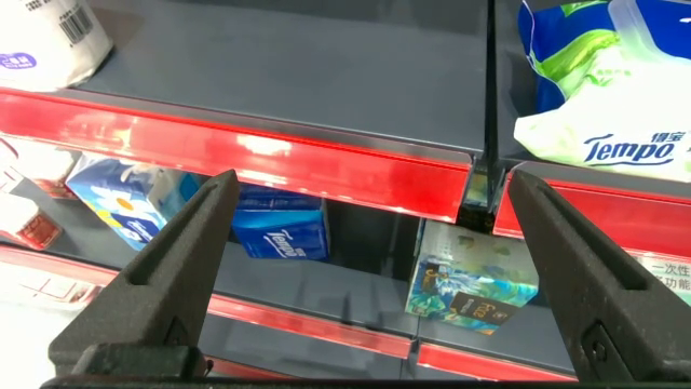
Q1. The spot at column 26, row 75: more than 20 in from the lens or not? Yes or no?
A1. No

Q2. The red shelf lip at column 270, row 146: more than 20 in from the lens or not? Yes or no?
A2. No

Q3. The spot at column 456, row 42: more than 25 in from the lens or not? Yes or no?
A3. No

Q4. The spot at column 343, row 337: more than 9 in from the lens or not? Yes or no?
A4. Yes

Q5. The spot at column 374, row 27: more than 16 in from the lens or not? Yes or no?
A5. No

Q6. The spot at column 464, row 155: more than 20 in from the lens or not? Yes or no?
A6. No

